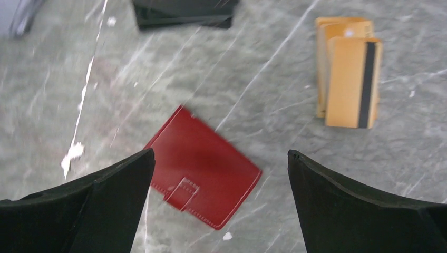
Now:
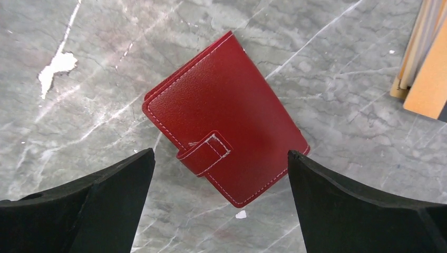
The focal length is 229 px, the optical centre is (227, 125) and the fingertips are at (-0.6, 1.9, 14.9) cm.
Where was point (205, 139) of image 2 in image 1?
[178, 183]
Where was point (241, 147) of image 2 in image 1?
[206, 183]
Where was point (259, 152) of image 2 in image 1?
[222, 184]
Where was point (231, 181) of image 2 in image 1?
[206, 210]
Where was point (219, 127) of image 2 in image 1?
[187, 173]
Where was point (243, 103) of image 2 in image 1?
[200, 151]
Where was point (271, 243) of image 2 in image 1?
out of view
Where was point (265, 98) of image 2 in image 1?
[215, 144]
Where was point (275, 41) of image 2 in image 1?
[217, 102]
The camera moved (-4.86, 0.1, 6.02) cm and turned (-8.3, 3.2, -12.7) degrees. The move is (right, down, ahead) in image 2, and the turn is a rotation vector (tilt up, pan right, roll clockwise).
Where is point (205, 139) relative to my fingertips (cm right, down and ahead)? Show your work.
In image 1: (178, 183)
Lens distortion: small
Without the rotation = (178, 183) rotated by (8.3, -3.2, 12.7) degrees = (158, 136)
Disparity in x = 158 - 205 = -47 px
Pixels from centre = 158 - 227 = -69 px
Depth = (focal length * move right - pixels from centre * move ahead) / disparity = (229 * (-4.86) - (-69) * 6.02) / (-47) = (-1112.94 - (-415.38)) / (-47) = -697.56 / (-47) = 14.8 cm
Right of the camera = (x - centre x) * depth / focal length = (205 - 227) * 14.8 / 229 = -1.4 cm
Down from the camera = (y - centre y) * depth / focal length = (139 - 125) * 14.8 / 229 = 0.9 cm
Offset = (right, down, depth) - fingertips = (-1.4, 0.9, 14.8) - (-0.6, 1.9, 14.9) = (-0.8, -1.0, -0.1) cm
Between the fingers? maybe
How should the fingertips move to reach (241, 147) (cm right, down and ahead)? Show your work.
In image 1: (206, 183)
Lens distortion: small
Without the rotation = (206, 183) rotated by (8.3, -3.2, 12.7) degrees = (185, 142)
Disparity in x = 185 - 241 = -56 px
Pixels from centre = 185 - 227 = -42 px
Depth = (focal length * move right - pixels from centre * move ahead) / disparity = (229 * (-4.86) - (-42) * 6.02) / (-56) = (-1112.94 - (-252.84)) / (-56) = -860.1 / (-56) = 15.4 cm
Right of the camera = (x - centre x) * depth / focal length = (241 - 227) * 15.4 / 229 = 0.9 cm
Down from the camera = (y - centre y) * depth / focal length = (147 - 125) * 15.4 / 229 = 1.5 cm
Offset = (right, down, depth) - fingertips = (0.9, 1.5, 15.4) - (-0.6, 1.9, 14.9) = (1.5, -0.4, 0.5) cm
Between the fingers? maybe
